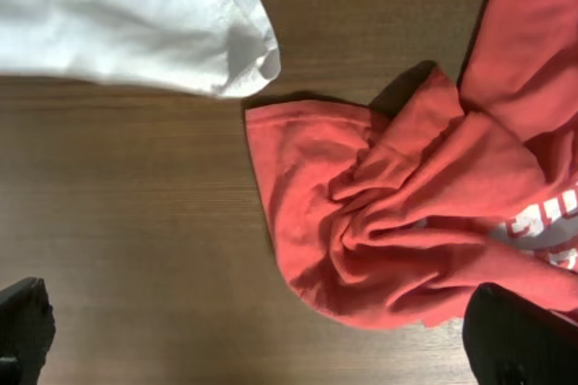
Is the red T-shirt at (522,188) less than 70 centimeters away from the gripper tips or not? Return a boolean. true
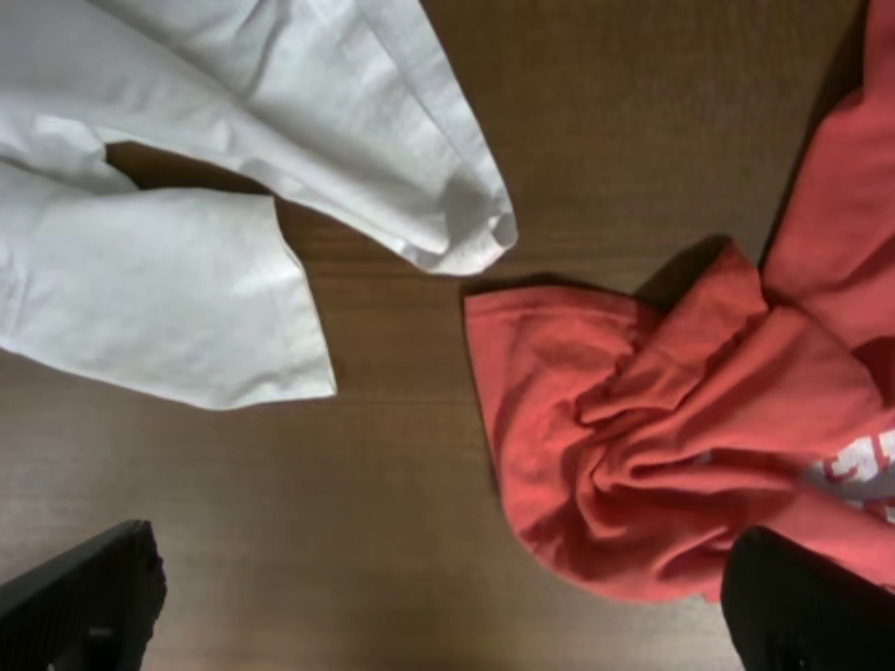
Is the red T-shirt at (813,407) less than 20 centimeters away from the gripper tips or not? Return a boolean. false
